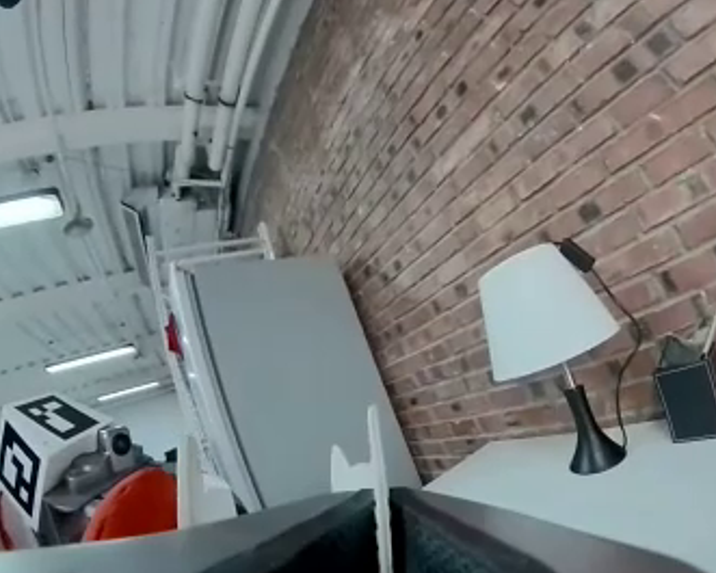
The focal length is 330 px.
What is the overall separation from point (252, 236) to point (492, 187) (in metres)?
1.902

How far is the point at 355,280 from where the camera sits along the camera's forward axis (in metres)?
1.232

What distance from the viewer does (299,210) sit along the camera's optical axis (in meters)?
1.556

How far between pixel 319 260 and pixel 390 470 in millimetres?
754

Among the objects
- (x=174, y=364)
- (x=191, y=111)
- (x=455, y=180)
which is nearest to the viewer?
(x=455, y=180)

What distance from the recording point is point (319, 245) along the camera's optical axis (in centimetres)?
143.7

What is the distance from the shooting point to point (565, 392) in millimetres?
455

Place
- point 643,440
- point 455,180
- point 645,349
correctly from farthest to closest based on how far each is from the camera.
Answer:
point 455,180
point 645,349
point 643,440

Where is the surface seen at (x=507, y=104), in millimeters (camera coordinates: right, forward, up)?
(312, 629, 400)

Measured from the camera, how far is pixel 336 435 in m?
0.905

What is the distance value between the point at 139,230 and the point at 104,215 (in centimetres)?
51.5

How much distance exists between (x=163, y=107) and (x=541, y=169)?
210.2 centimetres

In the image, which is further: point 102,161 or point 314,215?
point 102,161

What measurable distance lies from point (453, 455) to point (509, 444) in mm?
270

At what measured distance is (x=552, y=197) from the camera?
1.908 feet

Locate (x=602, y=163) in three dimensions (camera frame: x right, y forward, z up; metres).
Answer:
(0.432, 0.489, 0.236)

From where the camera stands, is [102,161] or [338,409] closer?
[338,409]

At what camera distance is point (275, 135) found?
1.692 metres

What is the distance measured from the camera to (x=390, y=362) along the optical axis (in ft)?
3.679

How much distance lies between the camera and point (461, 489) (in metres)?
0.554

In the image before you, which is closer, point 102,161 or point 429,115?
point 429,115

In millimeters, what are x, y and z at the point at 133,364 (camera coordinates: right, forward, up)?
(-2910, 3700, -922)

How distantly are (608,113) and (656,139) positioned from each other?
0.098 meters
